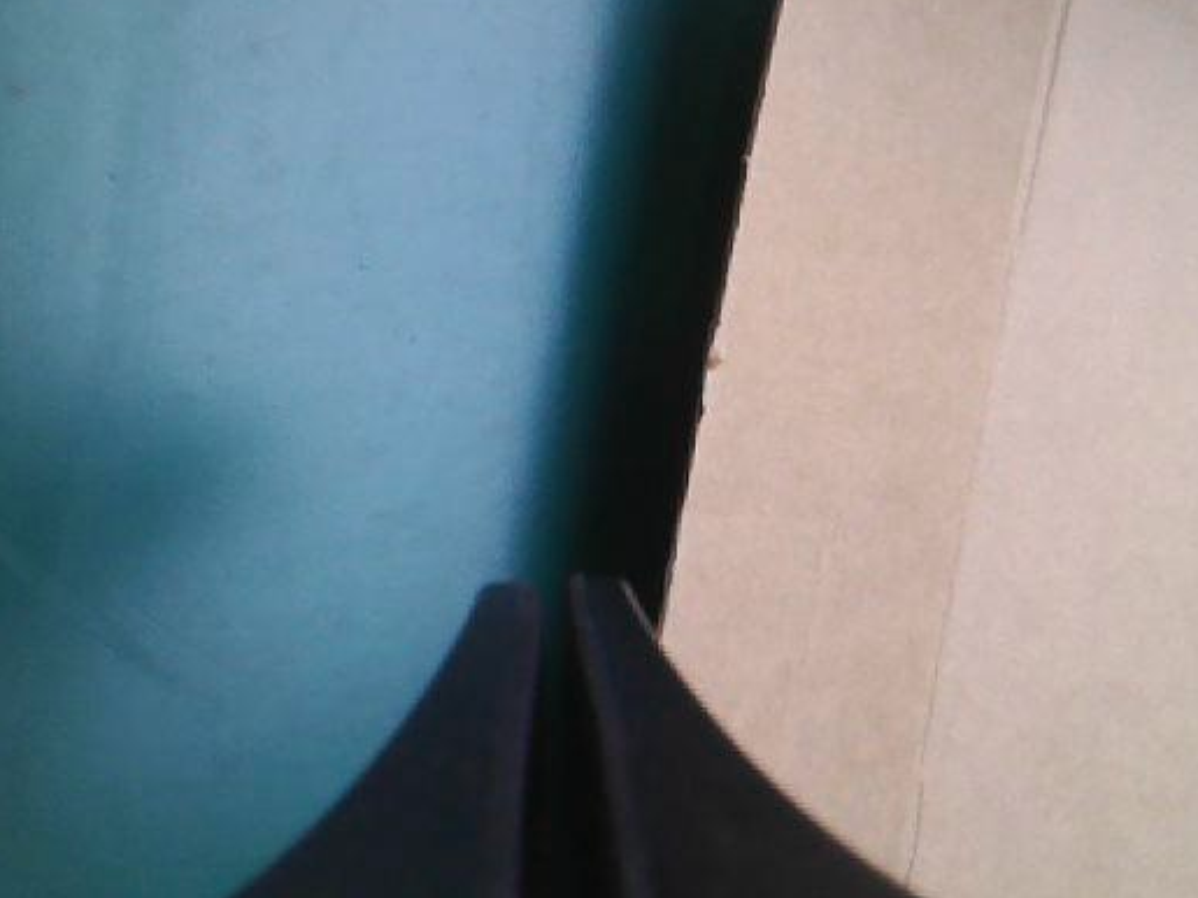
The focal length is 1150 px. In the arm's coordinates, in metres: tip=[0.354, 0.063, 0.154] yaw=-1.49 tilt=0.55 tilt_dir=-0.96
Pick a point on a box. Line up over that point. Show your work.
Box: at (1017, 564)
Going straight down, the gripper lands at: (317, 514)
Error right in the image ≈ 0.169 m
Error up in the image ≈ -0.034 m
Image right, in the arm's axes = (cos(yaw), sin(yaw)) = (cos(-1.49), sin(-1.49)) = (0.081, -0.997)
Image up, in the arm's axes = (-sin(yaw), cos(yaw)) = (0.997, 0.081)
Move = error right × image right + error up × image up = 0.169 × (0.081, -0.997) + (-0.034) × (0.997, 0.081) = (-0.020, -0.171) m
Goal = tip + move = (0.354, 0.063) + (-0.020, -0.171) = (0.334, -0.108) m
Distance to move = √((-0.020)² + (-0.171)²) = 0.172 m
Lined up before moving (within 0.02 m)? 0.172 ≥ 0.02, so no
